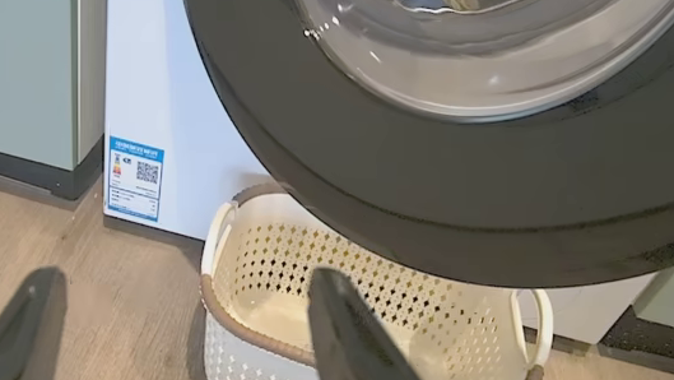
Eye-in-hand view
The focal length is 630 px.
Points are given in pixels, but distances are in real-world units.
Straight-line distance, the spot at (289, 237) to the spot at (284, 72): 24.0 cm.
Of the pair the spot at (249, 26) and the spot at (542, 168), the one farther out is the spot at (249, 26).
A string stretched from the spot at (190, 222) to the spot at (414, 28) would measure 37.9 cm.
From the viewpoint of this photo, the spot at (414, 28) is 51.6 cm away.
